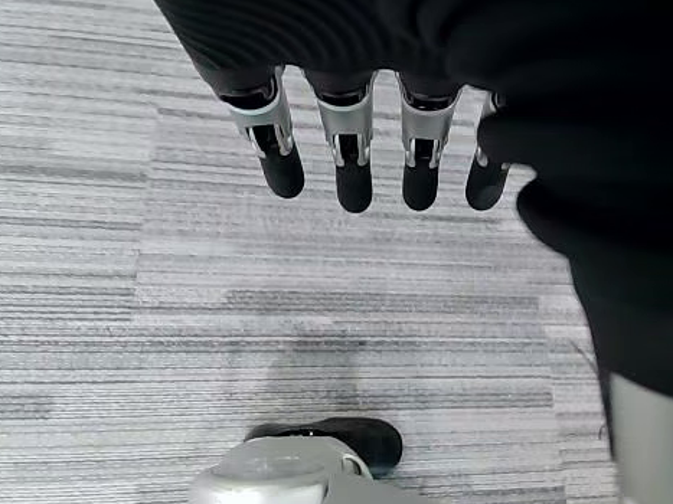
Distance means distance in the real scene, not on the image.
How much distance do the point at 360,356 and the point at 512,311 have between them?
217 mm

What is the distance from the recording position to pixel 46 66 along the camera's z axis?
665 millimetres

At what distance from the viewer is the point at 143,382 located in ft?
1.76

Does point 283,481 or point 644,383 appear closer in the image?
point 644,383

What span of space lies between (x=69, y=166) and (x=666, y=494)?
691 mm

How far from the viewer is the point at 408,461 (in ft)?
1.70

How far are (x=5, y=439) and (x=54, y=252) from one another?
0.708 ft

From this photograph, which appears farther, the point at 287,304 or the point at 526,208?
the point at 287,304

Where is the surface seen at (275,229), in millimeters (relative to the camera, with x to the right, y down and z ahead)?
(-78, -28, 609)

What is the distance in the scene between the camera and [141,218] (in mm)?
603

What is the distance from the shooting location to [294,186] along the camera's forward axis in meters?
0.19

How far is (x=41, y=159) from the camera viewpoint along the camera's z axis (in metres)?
0.62

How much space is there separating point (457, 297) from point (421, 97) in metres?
0.48

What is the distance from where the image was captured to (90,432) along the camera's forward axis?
518 mm

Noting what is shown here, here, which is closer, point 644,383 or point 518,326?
point 644,383

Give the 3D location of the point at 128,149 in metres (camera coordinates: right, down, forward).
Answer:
(-0.267, -0.131, 0.633)

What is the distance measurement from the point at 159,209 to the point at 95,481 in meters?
0.32

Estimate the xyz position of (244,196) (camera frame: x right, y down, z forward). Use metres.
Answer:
(-0.120, -0.072, 0.621)

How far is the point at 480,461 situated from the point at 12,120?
73.2 cm

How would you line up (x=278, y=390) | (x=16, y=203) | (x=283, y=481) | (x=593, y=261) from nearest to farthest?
(x=593, y=261) → (x=283, y=481) → (x=278, y=390) → (x=16, y=203)

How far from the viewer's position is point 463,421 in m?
0.54

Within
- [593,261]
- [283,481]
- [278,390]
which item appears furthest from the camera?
[278,390]

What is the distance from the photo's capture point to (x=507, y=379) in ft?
1.83
